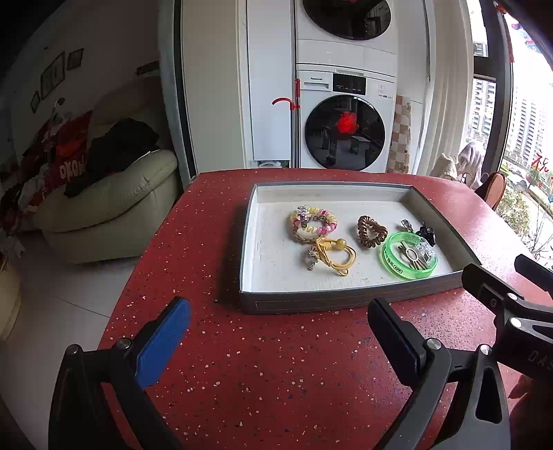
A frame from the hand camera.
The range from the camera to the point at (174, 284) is 22.5 cm.
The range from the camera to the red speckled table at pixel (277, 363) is 15.6 cm.
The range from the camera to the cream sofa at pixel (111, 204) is 68.2 cm.
